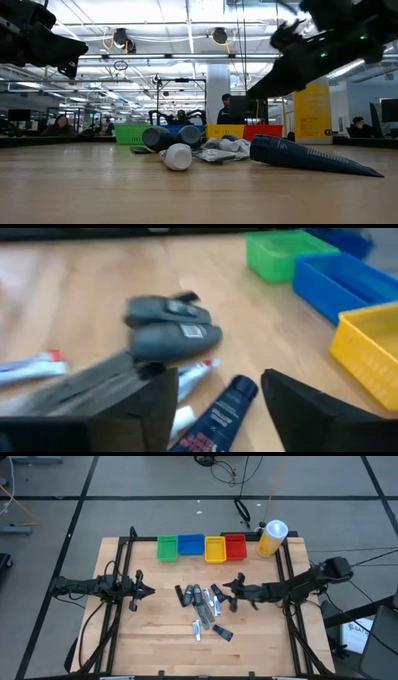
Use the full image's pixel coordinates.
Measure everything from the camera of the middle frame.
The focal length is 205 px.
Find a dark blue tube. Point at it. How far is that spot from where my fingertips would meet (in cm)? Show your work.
Where the fingertips would meet: at (218, 377), depth ~ 10.9 cm
Dark blue tube: at (217, 411), depth ~ 18.4 cm
Ahead = object depth - fingertip depth = 18.4 - 10.9 = 7.5 cm
Right of the fingertips ~ 0.6 cm
Down from the fingertips ~ 4.4 cm
Straight-line distance = sqrt(ahead**2 + right**2 + down**2) = sqrt(7.5**2 + 0.6**2 + 4.4**2) = 8.7 cm
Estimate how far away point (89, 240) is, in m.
0.47
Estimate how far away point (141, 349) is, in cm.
21.5
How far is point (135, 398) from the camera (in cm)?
7.2
